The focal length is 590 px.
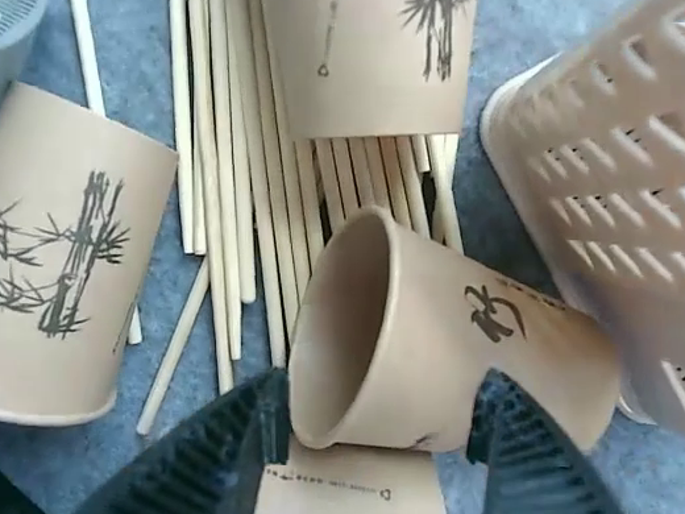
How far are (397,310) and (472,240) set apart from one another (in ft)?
0.295

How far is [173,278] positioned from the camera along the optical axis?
230mm

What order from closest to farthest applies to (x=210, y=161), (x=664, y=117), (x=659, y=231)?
(x=664, y=117)
(x=659, y=231)
(x=210, y=161)

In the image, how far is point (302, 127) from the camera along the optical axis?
0.556ft

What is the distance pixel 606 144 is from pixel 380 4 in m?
0.067

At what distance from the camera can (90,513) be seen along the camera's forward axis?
0.084 metres

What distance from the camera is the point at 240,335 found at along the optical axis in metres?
0.230

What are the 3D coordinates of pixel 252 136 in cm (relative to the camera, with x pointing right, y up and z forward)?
(-3.4, 4.5, 22.4)

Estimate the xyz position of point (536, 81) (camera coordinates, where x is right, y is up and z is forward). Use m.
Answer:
(0.059, 0.054, 0.186)

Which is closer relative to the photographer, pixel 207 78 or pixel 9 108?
pixel 9 108

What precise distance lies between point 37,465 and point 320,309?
0.426 feet

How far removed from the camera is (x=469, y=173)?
0.231 meters

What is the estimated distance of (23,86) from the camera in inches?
6.89

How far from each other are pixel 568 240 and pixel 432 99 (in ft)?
0.257

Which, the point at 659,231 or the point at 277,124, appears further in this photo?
the point at 277,124

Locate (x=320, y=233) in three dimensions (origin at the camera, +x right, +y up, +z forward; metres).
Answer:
(-0.008, 0.009, 0.227)

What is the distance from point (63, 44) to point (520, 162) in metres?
0.174

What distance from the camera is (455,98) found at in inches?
6.64

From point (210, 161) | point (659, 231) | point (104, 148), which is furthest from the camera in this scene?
point (210, 161)

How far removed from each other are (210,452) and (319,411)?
92 millimetres

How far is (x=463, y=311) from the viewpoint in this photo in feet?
0.539

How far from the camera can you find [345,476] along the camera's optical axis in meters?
0.177

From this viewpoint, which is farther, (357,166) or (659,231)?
(357,166)
